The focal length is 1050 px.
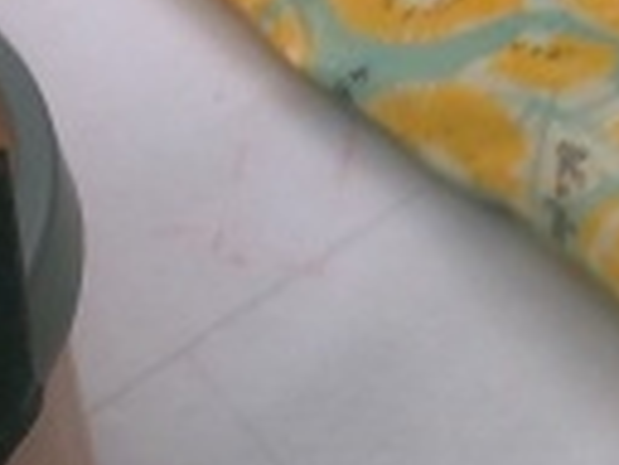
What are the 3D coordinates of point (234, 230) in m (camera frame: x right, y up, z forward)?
(-0.015, 0.000, 0.216)

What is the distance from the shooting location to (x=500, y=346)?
0.202m

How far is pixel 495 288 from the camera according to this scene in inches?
8.28

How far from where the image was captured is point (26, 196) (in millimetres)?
106

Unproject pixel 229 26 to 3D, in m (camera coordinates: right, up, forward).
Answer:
(-0.018, 0.047, 0.249)

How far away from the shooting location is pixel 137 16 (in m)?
0.250

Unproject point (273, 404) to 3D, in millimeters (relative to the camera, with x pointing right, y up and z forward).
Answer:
(-7, -32, 194)

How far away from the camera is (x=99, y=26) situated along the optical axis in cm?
24.7

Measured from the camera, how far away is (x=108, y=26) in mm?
248

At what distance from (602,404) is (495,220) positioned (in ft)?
0.149

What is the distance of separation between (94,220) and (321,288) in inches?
1.92

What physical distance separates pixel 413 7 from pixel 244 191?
6.0cm

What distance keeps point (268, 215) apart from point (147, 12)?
2.54 inches

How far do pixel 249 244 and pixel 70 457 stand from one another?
0.231 feet

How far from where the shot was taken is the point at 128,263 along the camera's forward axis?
21.1 centimetres

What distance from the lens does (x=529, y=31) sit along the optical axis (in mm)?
232

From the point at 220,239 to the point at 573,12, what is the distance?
9.7cm

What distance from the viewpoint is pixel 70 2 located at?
0.826ft
